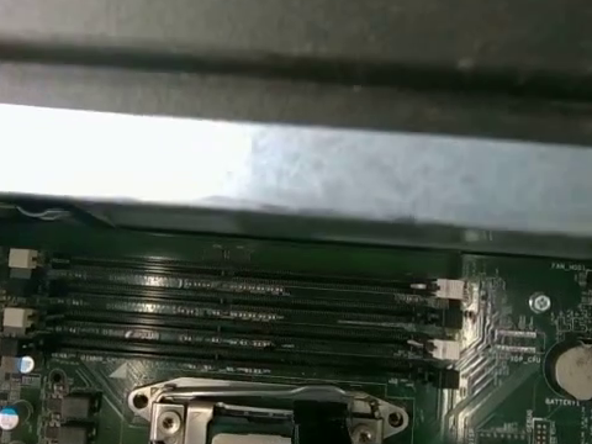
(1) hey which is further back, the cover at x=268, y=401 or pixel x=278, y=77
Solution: the cover at x=268, y=401
